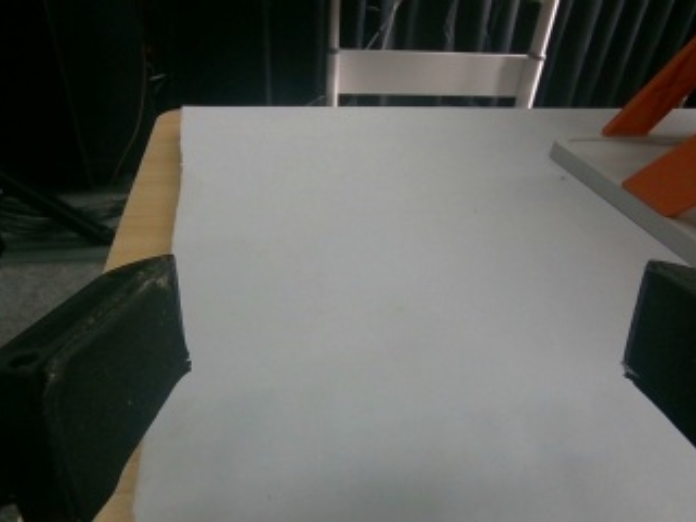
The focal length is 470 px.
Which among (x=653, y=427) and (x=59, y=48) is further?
(x=59, y=48)

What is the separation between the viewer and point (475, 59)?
157.0cm

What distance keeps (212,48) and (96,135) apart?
483 millimetres

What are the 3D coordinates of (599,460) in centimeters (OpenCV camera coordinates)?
(7.9, 6.2, 14.5)

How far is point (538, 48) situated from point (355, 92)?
670 mm

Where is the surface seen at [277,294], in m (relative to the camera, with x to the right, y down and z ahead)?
(-0.030, 0.014, 0.201)

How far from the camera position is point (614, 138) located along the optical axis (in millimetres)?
351

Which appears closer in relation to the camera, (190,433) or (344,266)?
(190,433)

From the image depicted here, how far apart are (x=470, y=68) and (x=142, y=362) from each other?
1.710 meters

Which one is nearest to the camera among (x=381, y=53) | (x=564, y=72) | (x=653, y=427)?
(x=653, y=427)

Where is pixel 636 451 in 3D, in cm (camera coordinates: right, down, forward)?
(9.2, 6.1, 14.7)

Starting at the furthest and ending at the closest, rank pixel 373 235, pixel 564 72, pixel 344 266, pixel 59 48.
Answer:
pixel 564 72, pixel 59 48, pixel 373 235, pixel 344 266

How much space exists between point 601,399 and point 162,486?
0.478 feet

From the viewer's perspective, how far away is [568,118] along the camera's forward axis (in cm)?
40.9

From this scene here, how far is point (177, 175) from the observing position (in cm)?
32.3

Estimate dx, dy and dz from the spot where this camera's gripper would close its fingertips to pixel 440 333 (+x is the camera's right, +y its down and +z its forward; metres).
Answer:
(0.024, 0.021, 0.073)

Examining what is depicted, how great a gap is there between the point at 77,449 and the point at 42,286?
1317 millimetres

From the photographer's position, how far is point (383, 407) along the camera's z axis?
15.7 centimetres

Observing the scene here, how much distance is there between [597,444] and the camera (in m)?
0.149

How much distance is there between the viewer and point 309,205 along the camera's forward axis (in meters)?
0.262

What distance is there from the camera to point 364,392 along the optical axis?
0.162m

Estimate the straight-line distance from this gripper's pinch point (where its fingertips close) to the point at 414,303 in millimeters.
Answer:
89

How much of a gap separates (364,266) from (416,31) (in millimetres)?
1817

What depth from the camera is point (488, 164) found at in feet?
1.053

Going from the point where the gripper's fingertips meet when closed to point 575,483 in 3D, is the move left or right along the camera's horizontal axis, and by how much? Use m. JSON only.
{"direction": "right", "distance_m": 0.055}

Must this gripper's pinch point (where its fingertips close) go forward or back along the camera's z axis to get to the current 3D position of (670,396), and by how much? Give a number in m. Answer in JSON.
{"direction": "back", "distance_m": 0.030}
